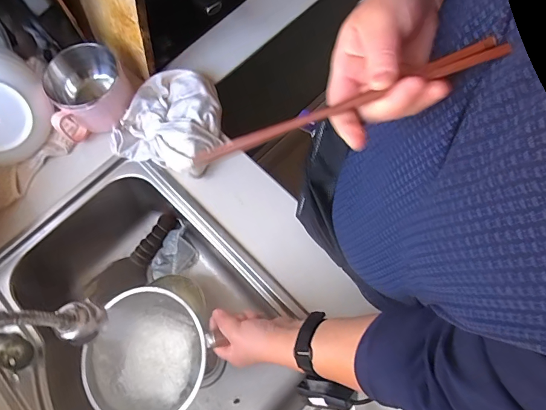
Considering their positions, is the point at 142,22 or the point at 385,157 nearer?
the point at 385,157

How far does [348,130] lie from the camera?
0.292m

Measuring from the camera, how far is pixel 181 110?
0.697 meters

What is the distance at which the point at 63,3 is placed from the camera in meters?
0.712

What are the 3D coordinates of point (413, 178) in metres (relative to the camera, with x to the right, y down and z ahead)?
(0.127, -0.024, 0.343)

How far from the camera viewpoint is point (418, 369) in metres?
0.328

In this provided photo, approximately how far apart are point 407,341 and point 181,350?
356 millimetres

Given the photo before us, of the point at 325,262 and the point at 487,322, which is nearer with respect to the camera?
the point at 487,322

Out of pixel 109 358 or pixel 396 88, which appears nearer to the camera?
pixel 396 88

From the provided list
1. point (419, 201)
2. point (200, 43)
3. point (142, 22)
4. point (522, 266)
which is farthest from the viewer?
point (200, 43)

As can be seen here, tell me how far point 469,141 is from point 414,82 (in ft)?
0.184

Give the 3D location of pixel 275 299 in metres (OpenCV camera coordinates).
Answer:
(0.003, 0.155, 0.625)

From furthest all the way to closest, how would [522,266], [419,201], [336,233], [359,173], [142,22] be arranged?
[142,22] → [336,233] → [359,173] → [419,201] → [522,266]

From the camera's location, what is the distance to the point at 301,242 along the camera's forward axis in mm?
642

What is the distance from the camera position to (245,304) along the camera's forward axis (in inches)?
31.81

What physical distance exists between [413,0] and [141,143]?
54.4 centimetres

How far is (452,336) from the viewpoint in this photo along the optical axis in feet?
1.036

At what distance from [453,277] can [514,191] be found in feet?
0.271

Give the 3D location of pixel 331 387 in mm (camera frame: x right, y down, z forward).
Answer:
(69, 212, 444)

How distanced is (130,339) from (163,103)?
42.3 centimetres

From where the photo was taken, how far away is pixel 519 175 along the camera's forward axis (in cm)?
22.4

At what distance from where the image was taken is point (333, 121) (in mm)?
298

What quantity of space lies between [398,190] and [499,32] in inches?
6.09
